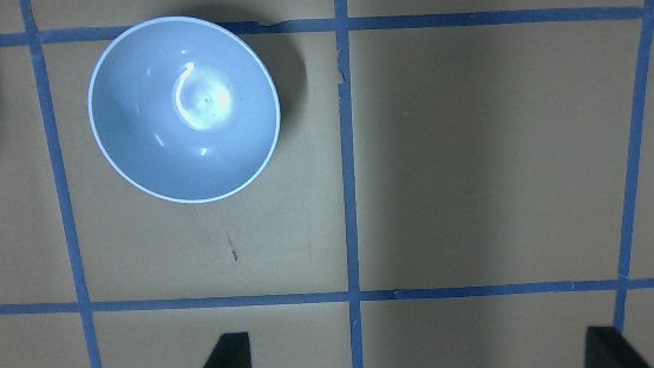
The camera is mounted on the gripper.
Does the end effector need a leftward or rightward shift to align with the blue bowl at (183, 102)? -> left
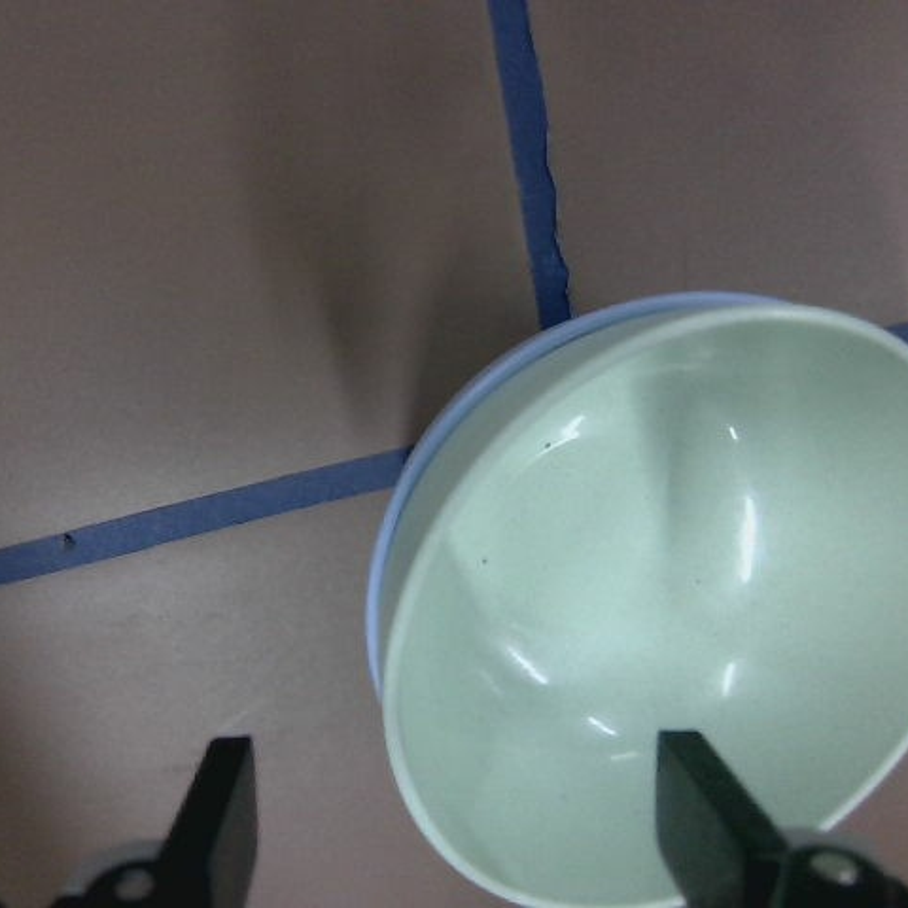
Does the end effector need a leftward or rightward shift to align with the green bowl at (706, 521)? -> right
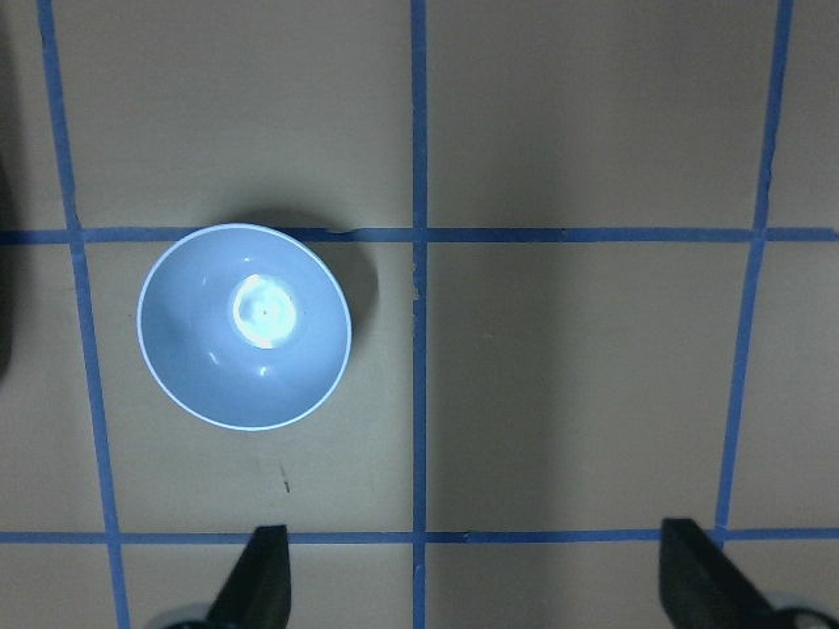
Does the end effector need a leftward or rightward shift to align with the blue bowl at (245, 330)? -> left
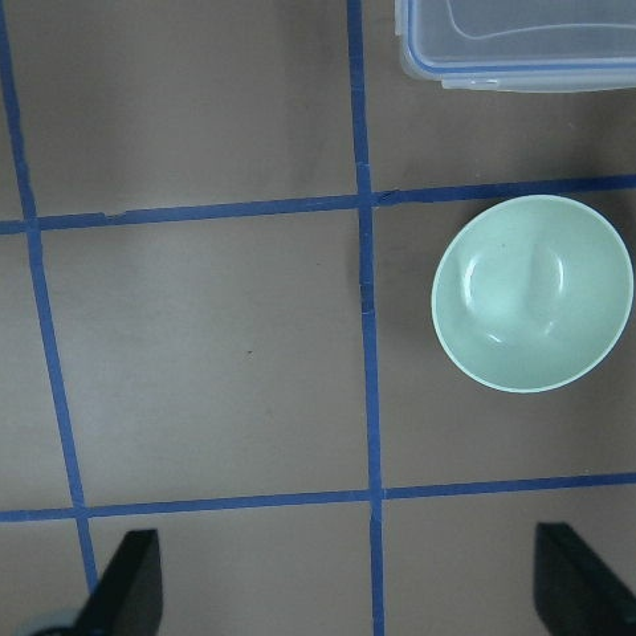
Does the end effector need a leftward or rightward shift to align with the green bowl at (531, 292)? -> right
